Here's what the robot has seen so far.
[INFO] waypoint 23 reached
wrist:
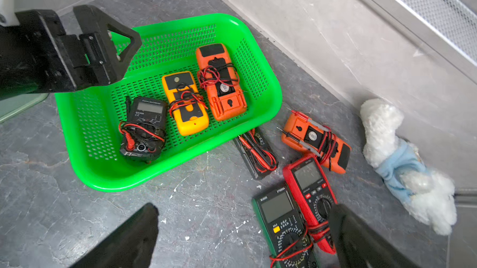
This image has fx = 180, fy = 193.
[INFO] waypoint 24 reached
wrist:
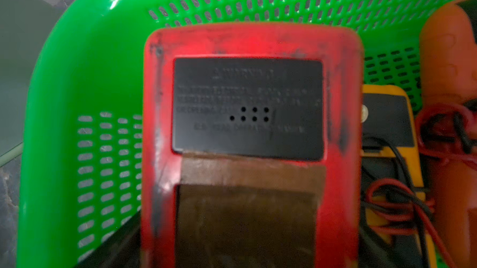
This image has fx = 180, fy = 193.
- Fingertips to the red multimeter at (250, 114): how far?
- My estimate: 2.5 inches.
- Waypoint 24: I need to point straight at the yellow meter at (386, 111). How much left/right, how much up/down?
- Move the gripper 3.8 inches to the right and 1.2 inches up.
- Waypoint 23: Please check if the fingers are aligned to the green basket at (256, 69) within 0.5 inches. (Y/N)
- N
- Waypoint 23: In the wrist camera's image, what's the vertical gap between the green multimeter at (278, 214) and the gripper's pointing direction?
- Nudge it 10.1 inches down.
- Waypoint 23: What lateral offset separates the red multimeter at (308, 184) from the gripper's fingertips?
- It's 5.1 inches to the right.
